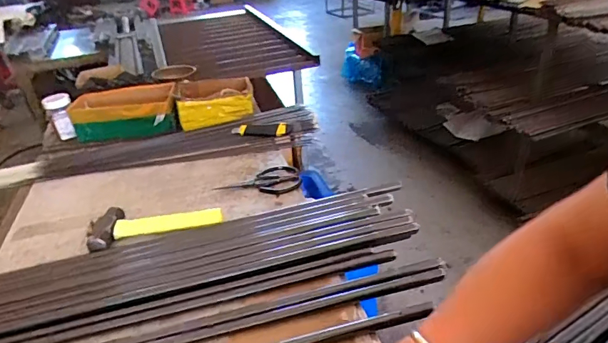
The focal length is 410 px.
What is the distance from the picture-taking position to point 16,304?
0.62 metres

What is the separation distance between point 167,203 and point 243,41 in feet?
4.05

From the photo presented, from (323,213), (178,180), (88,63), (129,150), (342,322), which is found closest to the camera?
(342,322)

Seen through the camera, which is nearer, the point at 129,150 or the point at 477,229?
the point at 129,150

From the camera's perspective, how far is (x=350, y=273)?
660 mm

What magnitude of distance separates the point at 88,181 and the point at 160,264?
0.40 m

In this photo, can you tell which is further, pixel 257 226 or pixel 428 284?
pixel 257 226

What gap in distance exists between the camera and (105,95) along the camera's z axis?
1.16 metres

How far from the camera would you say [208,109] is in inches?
44.11

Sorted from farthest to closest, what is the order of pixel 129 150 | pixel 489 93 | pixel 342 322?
pixel 489 93 > pixel 129 150 > pixel 342 322

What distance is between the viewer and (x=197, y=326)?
58.3cm

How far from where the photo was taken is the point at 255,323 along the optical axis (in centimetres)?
58.5

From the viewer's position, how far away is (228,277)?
645 mm

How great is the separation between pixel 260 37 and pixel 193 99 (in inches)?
36.30

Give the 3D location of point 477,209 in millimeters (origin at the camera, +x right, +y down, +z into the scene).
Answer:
(823, 178, 1972)

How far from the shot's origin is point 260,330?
575 millimetres

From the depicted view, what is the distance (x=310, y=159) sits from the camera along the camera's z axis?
2.55 metres

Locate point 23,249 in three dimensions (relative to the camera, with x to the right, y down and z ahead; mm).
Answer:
(-506, 140, 749)

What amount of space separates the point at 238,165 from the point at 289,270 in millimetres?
403

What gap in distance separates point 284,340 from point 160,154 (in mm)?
638

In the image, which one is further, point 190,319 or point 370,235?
point 370,235

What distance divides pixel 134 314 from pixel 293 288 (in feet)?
0.77

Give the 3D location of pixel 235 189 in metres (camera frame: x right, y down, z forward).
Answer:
(-0.149, 0.038, 0.895)
